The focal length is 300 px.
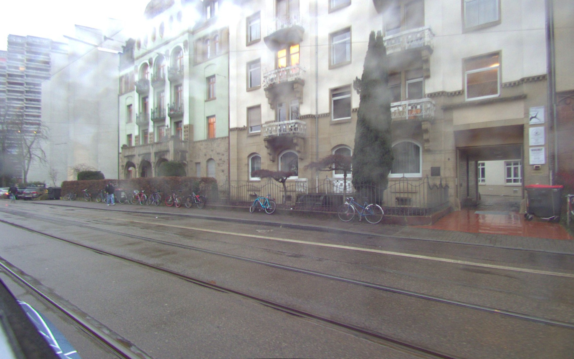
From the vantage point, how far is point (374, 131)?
11.6 m

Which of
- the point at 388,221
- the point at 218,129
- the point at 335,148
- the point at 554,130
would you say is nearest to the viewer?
the point at 388,221

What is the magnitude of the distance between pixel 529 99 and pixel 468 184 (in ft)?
28.1

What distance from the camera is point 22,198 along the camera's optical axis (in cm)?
3340

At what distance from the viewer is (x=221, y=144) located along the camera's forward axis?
82.6 feet

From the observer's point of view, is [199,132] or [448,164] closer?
[448,164]

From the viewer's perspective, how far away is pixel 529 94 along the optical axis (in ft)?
42.3

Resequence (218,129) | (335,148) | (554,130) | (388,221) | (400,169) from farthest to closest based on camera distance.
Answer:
(218,129)
(335,148)
(400,169)
(554,130)
(388,221)

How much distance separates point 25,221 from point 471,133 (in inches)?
839

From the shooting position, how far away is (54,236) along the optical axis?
877cm

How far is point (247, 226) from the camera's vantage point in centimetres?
1153

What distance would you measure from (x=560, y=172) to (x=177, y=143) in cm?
2526

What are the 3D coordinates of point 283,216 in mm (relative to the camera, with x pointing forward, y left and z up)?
(13331, -60, -1638)

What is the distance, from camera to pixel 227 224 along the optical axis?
38.4ft

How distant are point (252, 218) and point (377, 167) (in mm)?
5447

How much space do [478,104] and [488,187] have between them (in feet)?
82.3

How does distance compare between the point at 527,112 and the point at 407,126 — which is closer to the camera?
the point at 527,112

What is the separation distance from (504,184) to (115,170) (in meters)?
48.5

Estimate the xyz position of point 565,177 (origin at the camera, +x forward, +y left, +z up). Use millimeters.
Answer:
(11357, -10760, 49)

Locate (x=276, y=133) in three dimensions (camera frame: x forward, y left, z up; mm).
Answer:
(21348, 414, 3132)

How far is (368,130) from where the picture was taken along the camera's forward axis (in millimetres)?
11741

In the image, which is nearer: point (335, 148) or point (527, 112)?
point (527, 112)

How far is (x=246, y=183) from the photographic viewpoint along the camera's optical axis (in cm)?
2337
